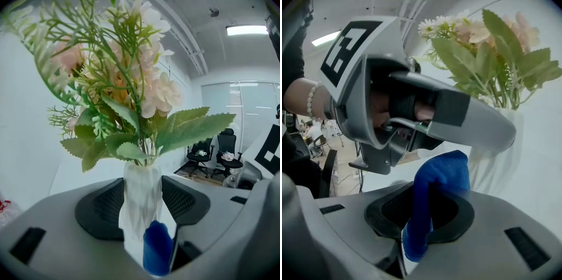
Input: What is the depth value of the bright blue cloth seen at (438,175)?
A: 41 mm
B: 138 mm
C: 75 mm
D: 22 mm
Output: C
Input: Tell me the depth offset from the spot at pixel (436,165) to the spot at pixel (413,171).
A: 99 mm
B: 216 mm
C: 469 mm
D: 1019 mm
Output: B
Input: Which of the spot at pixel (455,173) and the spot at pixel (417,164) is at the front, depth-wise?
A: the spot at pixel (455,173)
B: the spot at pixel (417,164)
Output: A
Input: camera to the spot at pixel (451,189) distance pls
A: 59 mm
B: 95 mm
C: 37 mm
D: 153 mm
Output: A
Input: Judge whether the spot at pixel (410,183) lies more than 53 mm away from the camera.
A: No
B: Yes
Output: B
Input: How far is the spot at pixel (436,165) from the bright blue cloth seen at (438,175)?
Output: 10 mm
